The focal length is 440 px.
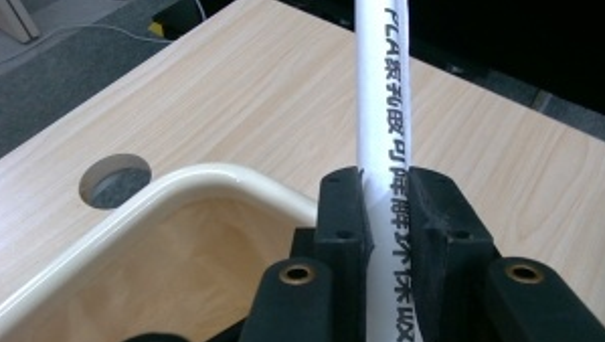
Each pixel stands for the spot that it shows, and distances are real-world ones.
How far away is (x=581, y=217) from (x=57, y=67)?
1494mm

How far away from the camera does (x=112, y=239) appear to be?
136 millimetres

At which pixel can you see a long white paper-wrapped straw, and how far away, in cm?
(385,63), 11.9 cm

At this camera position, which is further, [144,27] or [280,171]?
[144,27]

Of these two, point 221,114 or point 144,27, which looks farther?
point 144,27

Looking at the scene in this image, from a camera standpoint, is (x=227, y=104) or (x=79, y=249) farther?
(x=227, y=104)

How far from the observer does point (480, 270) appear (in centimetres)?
7.4

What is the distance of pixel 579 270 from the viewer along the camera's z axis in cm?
27.5

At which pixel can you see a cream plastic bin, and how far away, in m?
(104, 237), 0.135 m

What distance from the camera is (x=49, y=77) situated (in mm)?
1384

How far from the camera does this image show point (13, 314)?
0.398ft

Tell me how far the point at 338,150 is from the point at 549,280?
0.278 meters

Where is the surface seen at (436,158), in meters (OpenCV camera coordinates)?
(0.105, -0.010, 0.335)

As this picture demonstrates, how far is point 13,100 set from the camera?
1334 millimetres

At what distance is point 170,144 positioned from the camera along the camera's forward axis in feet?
1.153

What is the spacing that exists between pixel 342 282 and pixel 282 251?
85 mm

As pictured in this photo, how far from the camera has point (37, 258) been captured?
299 mm

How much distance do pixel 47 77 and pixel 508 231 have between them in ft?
4.735

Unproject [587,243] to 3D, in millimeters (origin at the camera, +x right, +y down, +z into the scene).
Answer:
(200, 51, 287)
